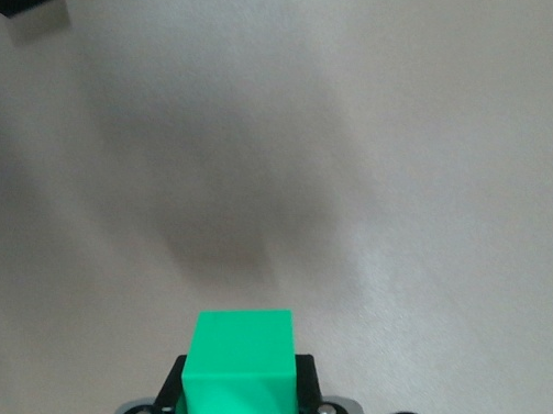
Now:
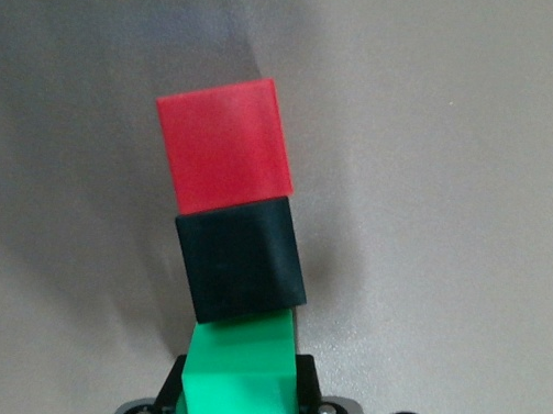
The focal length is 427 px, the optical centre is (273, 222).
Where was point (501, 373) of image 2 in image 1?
[263, 4]
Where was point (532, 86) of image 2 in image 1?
out of view
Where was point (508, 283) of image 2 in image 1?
out of view
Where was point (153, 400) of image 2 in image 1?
on the gripper
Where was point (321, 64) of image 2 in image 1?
out of view
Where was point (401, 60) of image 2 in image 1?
out of view
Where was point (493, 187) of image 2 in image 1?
out of view
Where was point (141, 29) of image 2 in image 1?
out of view
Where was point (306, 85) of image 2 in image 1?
out of view
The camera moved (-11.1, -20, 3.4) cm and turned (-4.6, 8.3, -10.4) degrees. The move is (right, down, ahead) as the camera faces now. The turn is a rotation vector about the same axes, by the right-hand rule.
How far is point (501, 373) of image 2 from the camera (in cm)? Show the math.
Same point in image 1: (263, 4)
Lens distortion: small
Without the rotation = (263, 4) rotated by (4.6, -8.3, 10.4) degrees = (244, -47)
Disparity in y = -47 - 373 = -420 px
Pixels from centre = -47 - 222 = -269 px
Depth = (focal length × move down - pixels from centre × move ahead) / disparity = (427 × (-20) - (-269) × 3.4) / (-420) = (-8540 - (-914.6)) / (-420) = -7625.4 / (-420) = 18.2 cm
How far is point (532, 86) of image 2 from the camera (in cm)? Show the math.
Same point in image 1: out of view, so can't triangulate
Depth ≈ 16.3 cm
